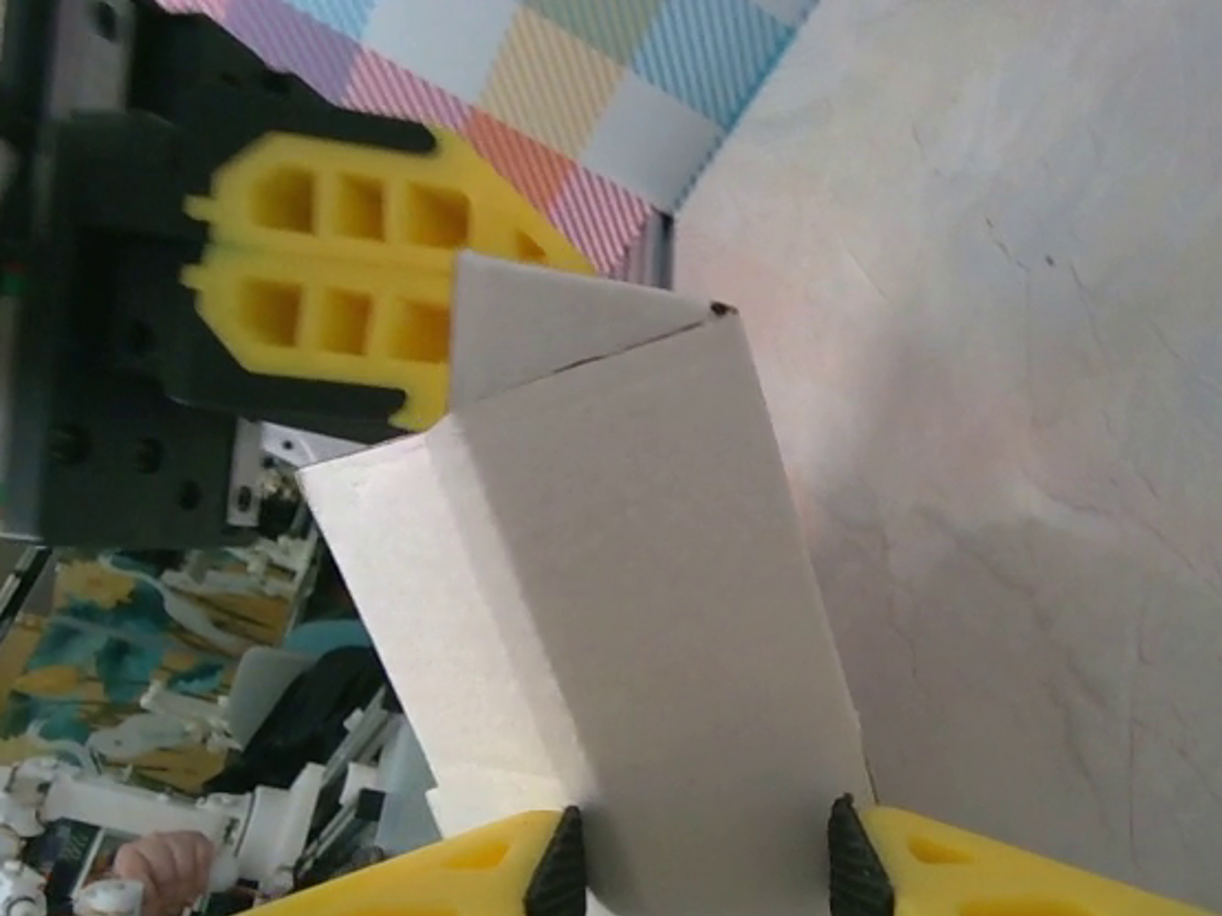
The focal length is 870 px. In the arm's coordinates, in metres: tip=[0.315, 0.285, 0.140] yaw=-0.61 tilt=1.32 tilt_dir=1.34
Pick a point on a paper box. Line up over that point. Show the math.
Paper box: pixel (575, 562)
Going straight down, the gripper lands at: (708, 857)
Error right in the picture ≈ 0.013 m, ignoring height (the point only appears left of the landing spot because of the viewpoint)
Error up in the picture ≈ 0.021 m
Picture right, in the arm's axes = (cos(yaw), sin(yaw)) = (cos(-0.61), sin(-0.61)) = (0.820, -0.573)
Picture up, in the arm's axes = (-sin(yaw), cos(yaw)) = (0.573, 0.820)
Move = error right × picture right + error up × picture up = 0.013 × (0.820, -0.573) + 0.021 × (0.573, 0.820) = (0.023, 0.010) m
New position = tip + move = (0.315, 0.285) + (0.023, 0.010) = (0.338, 0.295) m
Distance to move = √(0.023² + 0.010²) = 0.025 m
Lined up to begin with (within 0.02 m)? 0.025 ≥ 0.02, so no
